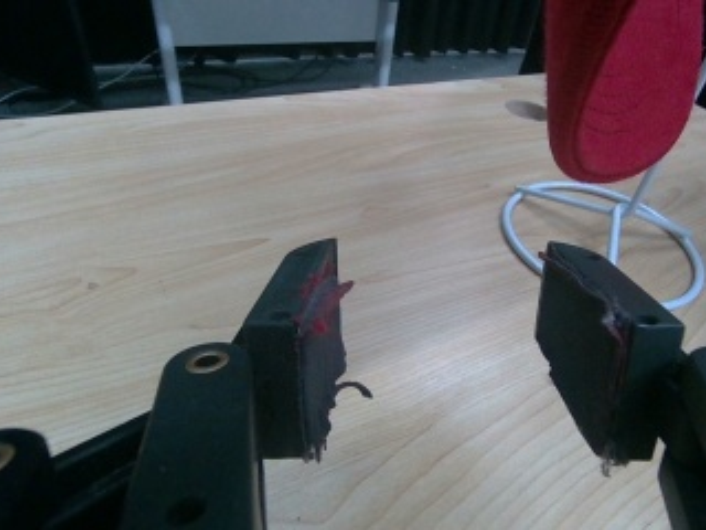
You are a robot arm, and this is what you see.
the spot at pixel column 153, row 104 depth from viewpoint (cm) = 171.0
distance from camera to the spot at pixel column 23, row 213 (cm) = 29.2
camera-to-spot at pixel column 265, row 65 distance (cm) = 208.9
distance from camera to the spot at pixel column 371, row 358 (cm) = 22.9
line length the spot at pixel column 153, row 104 to the spot at pixel column 265, row 65 (cm) = 57.8
estimated depth of the spot at pixel column 228, row 319 (cm) = 24.3
the spot at pixel column 268, row 208 depth value (cm) = 31.4
